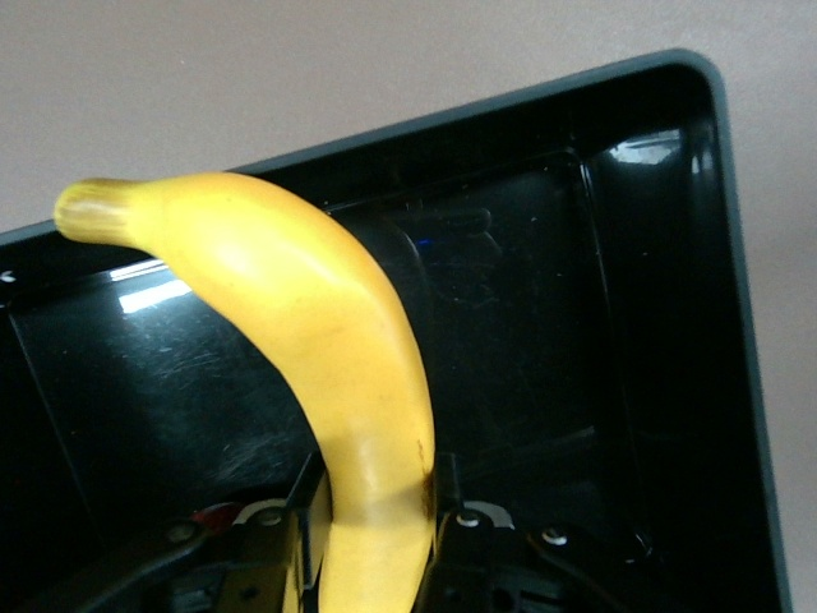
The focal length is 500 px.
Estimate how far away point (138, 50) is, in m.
0.229
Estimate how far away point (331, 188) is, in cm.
19.0
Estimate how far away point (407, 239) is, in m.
0.237
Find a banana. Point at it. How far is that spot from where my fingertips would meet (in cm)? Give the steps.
Where the fingertips would meet: pixel (381, 499), depth ≈ 16.4 cm
Banana: pixel (259, 254), depth ≈ 11.8 cm
Forward = object depth - fingertip depth = 11.8 - 16.4 = -4.6 cm
Right of the fingertips ≈ -2.6 cm
Down from the fingertips ≈ -7.6 cm
Distance = √(forward² + right² + down²) = √((-4.6)² + (-2.6)² + (-7.6)²) = 9.3 cm
